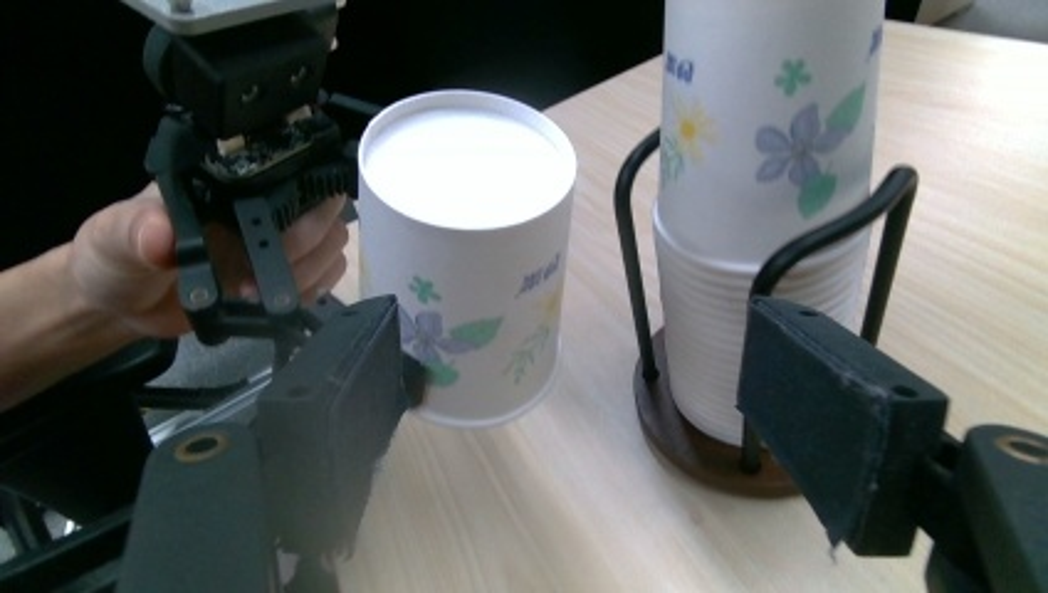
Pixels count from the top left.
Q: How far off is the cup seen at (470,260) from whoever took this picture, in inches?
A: 4.8 inches
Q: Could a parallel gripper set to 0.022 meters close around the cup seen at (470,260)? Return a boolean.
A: False
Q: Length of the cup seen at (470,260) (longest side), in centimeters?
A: 9.7 centimeters
